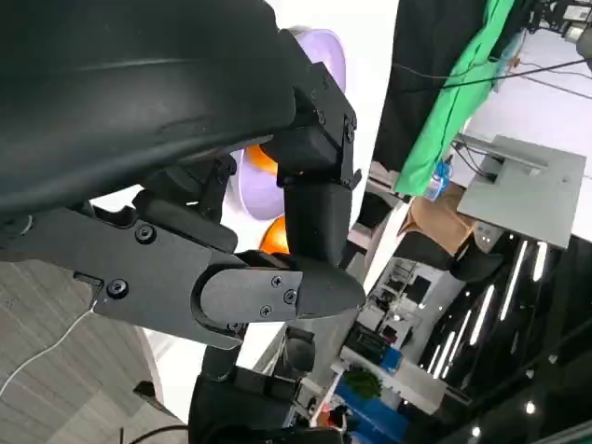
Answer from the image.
How far from the camera would you say pixel <476, 196> is (cm)?
131 centimetres.
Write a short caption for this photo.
A black robotic hand reaches over a white table with purple and orange items, with a busy indoor workspace behind it.
Could you estimate how far pixel <433, 391> is from the camera (cm)?
522 centimetres.
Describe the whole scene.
A black mechanical hand fills much of the view, partly hiding a light purple container and some orange objects on a white surface. The picture is turned on its side, and behind the table there is a large indoor space with a dark ceiling, bright strip lights, a green cloth and assorted equipment. Grey wood-look flooring and a cable show at the lower left.
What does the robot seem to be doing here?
It seems to be reaching toward the purple and orange items on the white table, perhaps to handle one of them, though the hand hides most of the action.
Which is more close to camera, the point at pixel <320, 54> or pixel <54, 296>?
The point at pixel <320, 54>.
